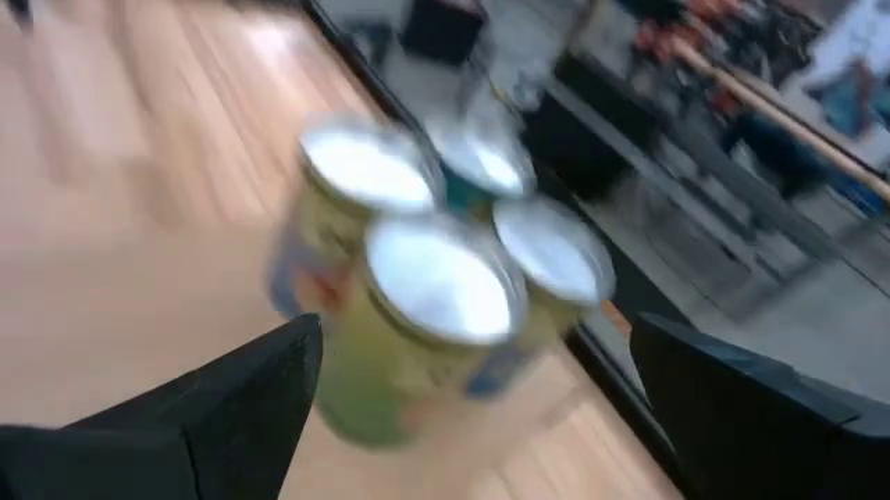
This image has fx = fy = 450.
Ignore everything else; how wide is the labelled can at column 437, row 304, in centimetres? A rough figure will do. Use a full sentence. Answer: The true width of the labelled can at column 437, row 304 is 6 centimeters.
How far off is the labelled can at column 437, row 304 from whoever took this picture, in centimetres? A rough figure will do. Use a full sentence. Answer: From the lens, the labelled can at column 437, row 304 is about 16 centimeters away.
What's the span of the labelled can at column 437, row 304 along its longest direction, in centimetres? A rough figure will do. Use a full sentence. Answer: From one end to the other, the labelled can at column 437, row 304 is roughly 12 centimeters.
